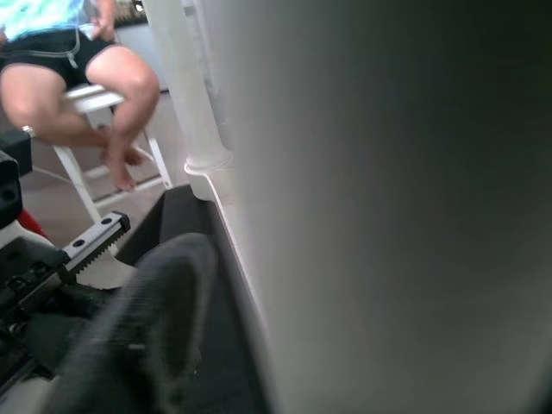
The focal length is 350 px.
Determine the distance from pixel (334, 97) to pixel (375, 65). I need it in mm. About 25 millimeters.
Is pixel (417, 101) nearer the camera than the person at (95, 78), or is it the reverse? That would be pixel (417, 101).
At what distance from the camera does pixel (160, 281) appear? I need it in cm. Close to 7 centimeters.
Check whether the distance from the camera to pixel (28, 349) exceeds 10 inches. nope
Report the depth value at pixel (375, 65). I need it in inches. It's 4 inches away.
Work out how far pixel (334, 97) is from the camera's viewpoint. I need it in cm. Close to 12 centimeters.
